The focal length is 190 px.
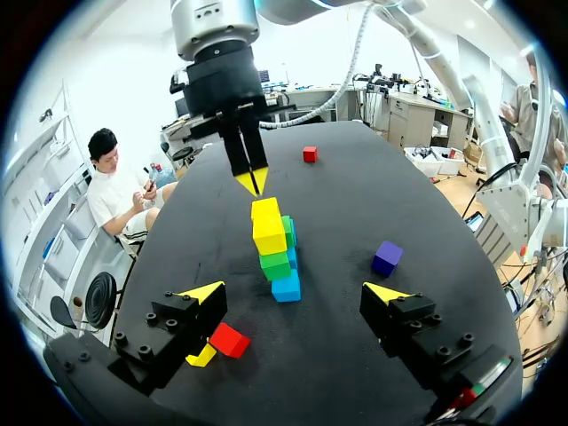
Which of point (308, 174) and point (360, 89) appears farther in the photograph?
point (360, 89)

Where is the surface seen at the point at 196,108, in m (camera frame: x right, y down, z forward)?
(-0.083, -0.094, 0.126)

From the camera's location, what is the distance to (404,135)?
1588 millimetres

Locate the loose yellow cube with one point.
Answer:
[201, 355]

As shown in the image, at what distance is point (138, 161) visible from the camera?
5.374ft

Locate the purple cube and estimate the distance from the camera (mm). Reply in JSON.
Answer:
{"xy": [386, 258], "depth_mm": 210}

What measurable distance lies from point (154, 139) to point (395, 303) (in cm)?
290.9

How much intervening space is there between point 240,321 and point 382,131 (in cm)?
261.7

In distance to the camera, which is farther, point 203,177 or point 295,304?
point 203,177

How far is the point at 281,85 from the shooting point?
2.23 m

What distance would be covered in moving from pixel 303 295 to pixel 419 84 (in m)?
3.35

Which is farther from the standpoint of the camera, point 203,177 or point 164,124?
point 164,124

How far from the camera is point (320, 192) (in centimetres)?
37.0

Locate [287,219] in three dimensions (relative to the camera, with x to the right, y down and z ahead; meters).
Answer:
(-0.008, 0.003, 0.254)

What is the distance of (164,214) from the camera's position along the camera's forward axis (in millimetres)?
396

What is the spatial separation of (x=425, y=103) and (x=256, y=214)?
7.194 ft

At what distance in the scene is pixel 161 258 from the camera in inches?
11.50

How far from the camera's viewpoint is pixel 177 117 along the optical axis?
2388mm

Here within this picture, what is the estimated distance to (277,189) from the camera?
39.7 centimetres
